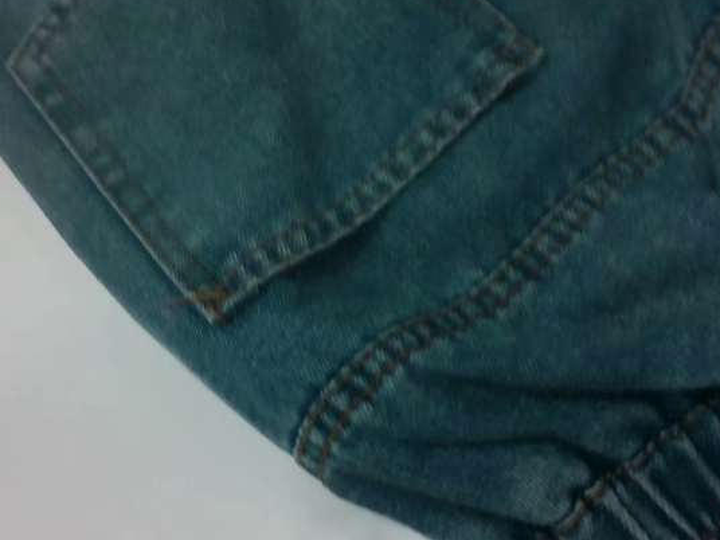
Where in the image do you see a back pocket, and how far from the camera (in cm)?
(278, 110), 23.3 cm

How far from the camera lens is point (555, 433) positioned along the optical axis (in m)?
0.199

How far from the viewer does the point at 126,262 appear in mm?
230

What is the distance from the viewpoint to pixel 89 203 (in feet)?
0.779

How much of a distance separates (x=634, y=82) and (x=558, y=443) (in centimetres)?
9.6

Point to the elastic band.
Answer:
(666, 499)

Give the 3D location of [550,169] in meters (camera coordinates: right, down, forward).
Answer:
(0.050, -0.026, 0.216)

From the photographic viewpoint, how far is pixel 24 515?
9.01 inches

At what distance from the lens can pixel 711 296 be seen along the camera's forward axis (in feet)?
0.657

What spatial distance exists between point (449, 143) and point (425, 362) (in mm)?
62

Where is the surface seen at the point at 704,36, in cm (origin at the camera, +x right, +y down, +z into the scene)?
(8.7, -5.9, 20.9)

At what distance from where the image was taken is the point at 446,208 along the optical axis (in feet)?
0.724

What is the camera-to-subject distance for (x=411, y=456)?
0.201 m

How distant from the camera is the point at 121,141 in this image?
23.9 cm

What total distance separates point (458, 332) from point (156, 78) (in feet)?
0.386

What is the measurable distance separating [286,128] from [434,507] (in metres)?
0.111
